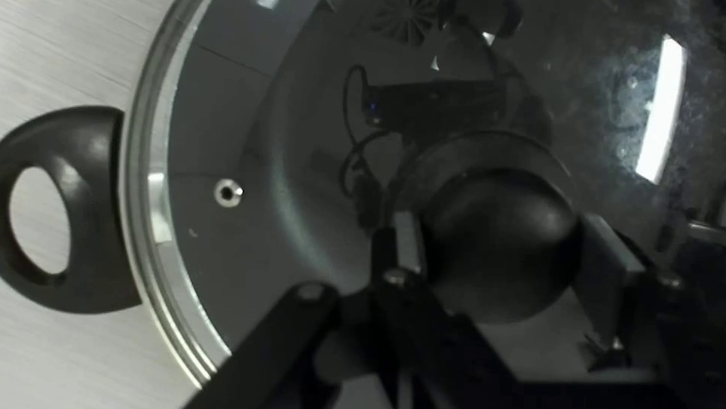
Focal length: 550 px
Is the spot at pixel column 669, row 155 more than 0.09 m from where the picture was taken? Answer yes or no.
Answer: Yes
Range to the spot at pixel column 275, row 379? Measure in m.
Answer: 0.095 m
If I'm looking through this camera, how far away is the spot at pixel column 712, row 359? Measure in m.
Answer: 0.092 m
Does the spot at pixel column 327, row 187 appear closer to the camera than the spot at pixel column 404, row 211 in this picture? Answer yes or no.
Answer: No
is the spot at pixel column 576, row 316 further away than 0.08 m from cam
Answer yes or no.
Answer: Yes
